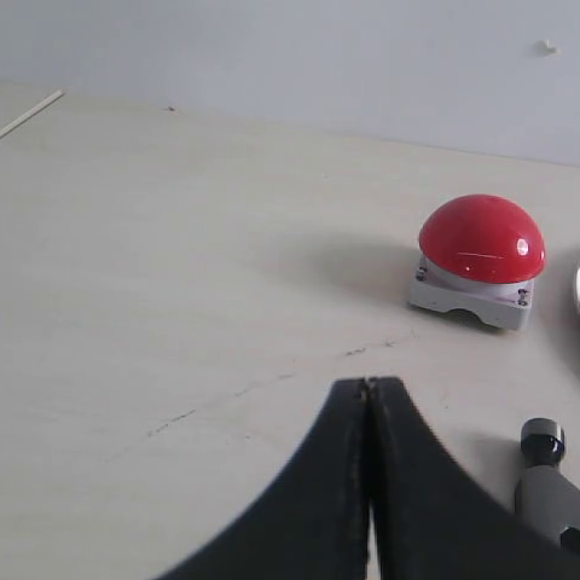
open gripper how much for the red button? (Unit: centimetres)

8.7 centimetres.

